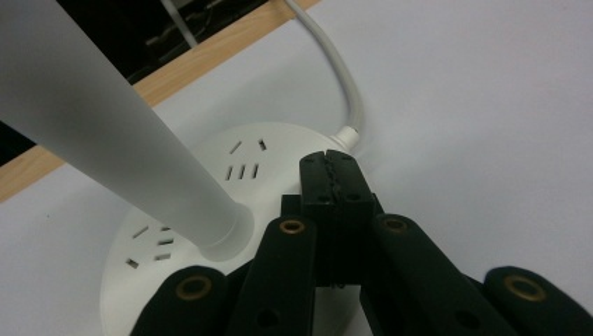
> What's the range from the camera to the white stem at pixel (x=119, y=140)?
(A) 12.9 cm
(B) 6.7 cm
(B) 6.7 cm
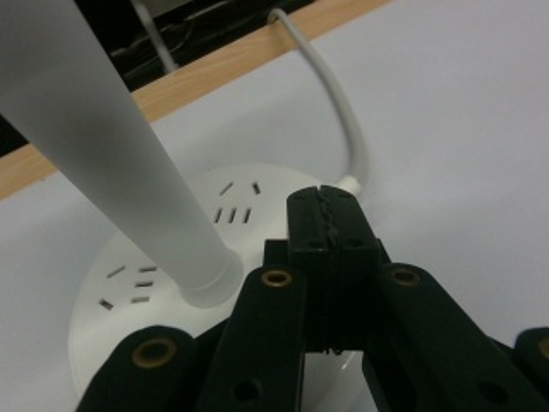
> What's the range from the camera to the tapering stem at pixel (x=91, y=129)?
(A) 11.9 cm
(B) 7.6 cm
(B) 7.6 cm
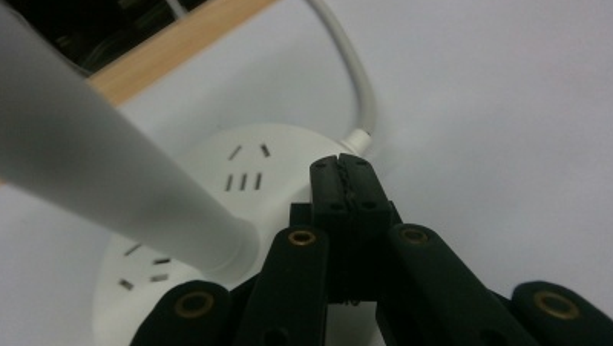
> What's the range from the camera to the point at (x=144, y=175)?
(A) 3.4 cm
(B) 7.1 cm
(B) 7.1 cm
